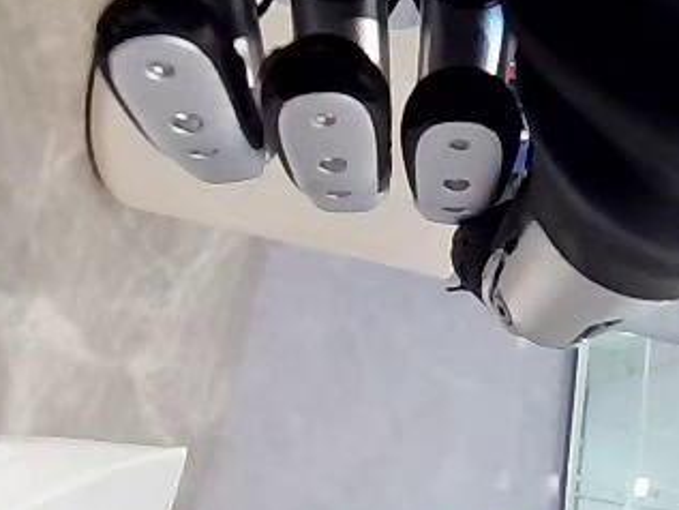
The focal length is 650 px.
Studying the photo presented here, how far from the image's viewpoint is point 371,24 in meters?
0.10

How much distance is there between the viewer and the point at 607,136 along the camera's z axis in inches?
2.23

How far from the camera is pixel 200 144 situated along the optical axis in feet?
0.40

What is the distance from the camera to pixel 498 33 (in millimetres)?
88

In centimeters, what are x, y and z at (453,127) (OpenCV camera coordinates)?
(1.7, -1.9, 9.2)

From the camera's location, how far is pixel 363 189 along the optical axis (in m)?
0.12

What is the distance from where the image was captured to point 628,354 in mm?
542

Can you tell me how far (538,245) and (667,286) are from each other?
0.071 feet

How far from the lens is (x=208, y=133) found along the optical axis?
11.7cm

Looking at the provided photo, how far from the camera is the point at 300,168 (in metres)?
0.11

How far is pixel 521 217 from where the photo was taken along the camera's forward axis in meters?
0.10

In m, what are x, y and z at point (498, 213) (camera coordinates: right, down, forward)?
(0.029, -0.007, 0.114)

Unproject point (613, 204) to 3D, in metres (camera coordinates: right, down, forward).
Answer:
(0.028, -0.005, 0.062)
